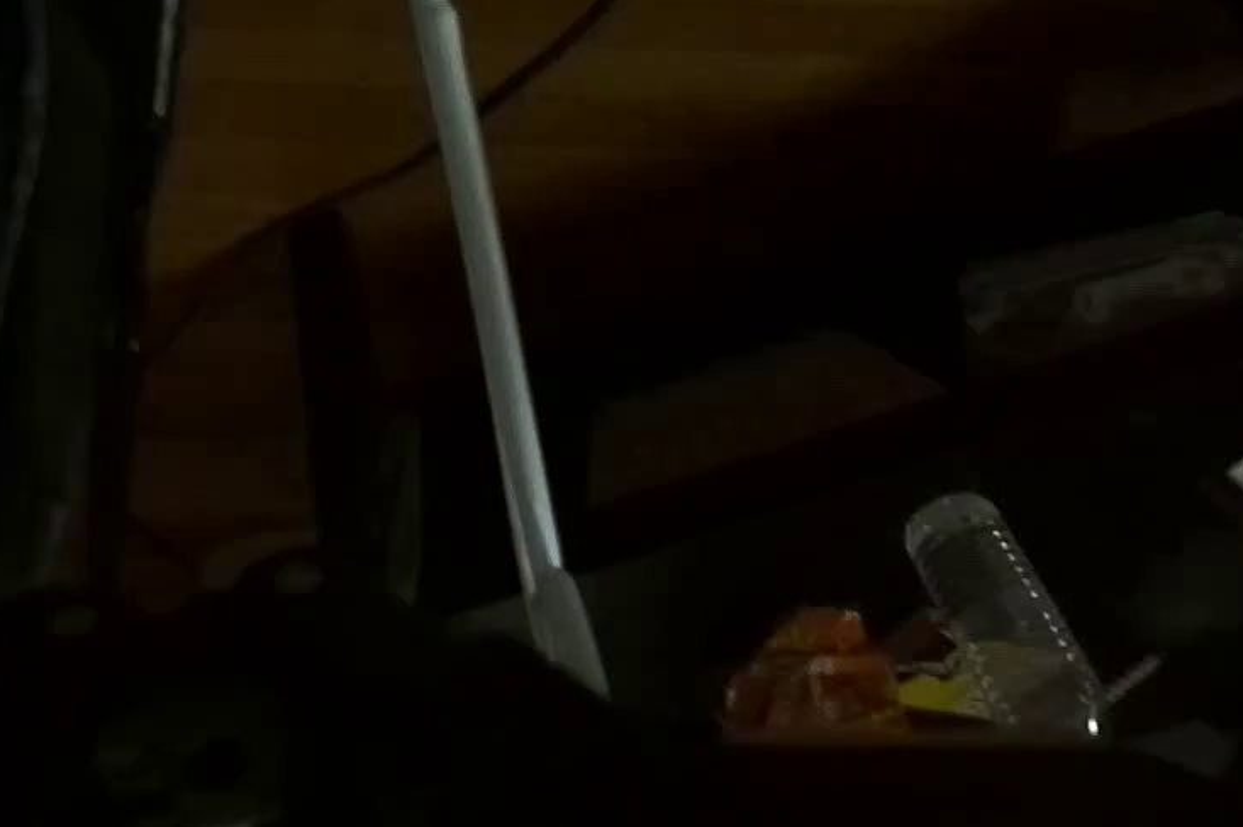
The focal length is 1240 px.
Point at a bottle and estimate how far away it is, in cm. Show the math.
Position in the image: (1021, 661)
Endpoints: (958, 649), (1050, 598)
Size in the image = sqrt((1050 - 958)^2 + (649 - 598)^2) = 105 px
True size ≈ 6.4 cm
Depth = focal length * true size / size in the image = 1240 * 6.4 / 105 = 75.6 cm
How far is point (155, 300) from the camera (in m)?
1.132
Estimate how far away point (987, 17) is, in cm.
110.1
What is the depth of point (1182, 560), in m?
0.138
